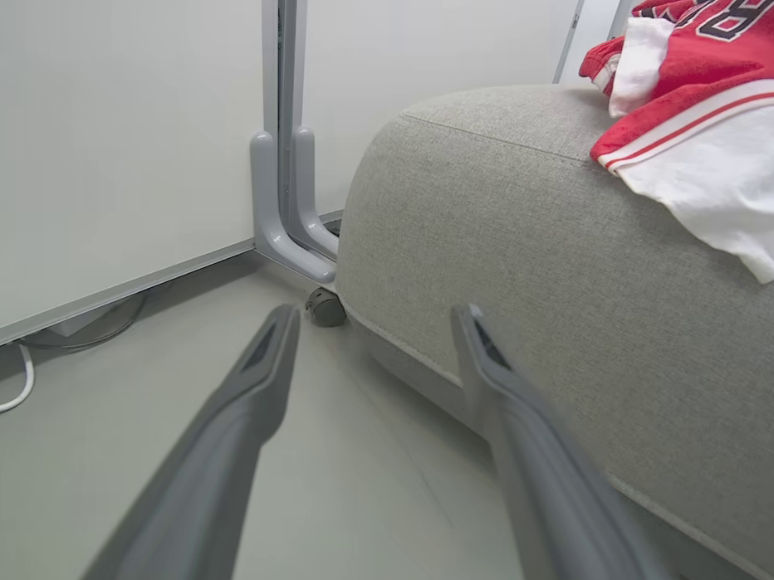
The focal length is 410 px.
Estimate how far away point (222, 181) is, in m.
0.548
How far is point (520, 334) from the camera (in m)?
0.315
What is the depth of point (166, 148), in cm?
46.8
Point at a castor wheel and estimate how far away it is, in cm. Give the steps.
Location: (323, 304)
Edge pixels: (315, 291), (334, 326)
Size in the image = sqrt((334 - 315)^2 + (326 - 291)^2) = 40 px
True size: about 6.0 cm
Depth = focal length * true size / size in the image = 410 * 6.0 / 40 = 61.5 cm
